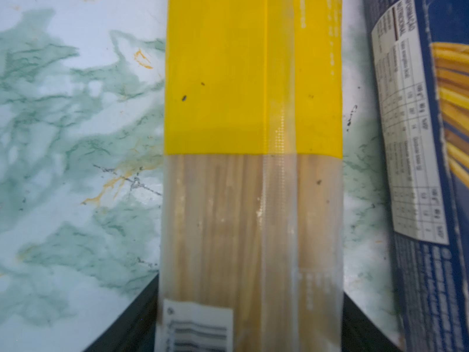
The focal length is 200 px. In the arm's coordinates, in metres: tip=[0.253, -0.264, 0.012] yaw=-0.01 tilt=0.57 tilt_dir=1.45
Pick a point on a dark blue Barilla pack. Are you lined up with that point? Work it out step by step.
Dark blue Barilla pack: pixel (441, 43)
Spot straight below the gripper: (237, 272)
Gap right in the picture ≈ 0.081 m
Gap up in the picture ≈ 0.096 m
Picture right, in the arm's axes = (cos(yaw), sin(yaw)) = (cos(-0.01), sin(-0.01)) = (1.000, -0.010)
Picture up, in the arm's axes = (-sin(yaw), cos(yaw)) = (0.010, 1.000)
Move = gap right * picture right + gap up * picture up = 0.081 * (1.000, -0.010) + 0.096 * (0.010, 1.000) = (0.082, 0.095) m
New position = tip + move = (0.253, -0.264) + (0.082, 0.095) = (0.335, -0.169) m
Distance to move = sqrt(0.082^2 + 0.095^2) = 0.125 m
Lined up (within 0.02 m)? 0.125 >= 0.02, so no
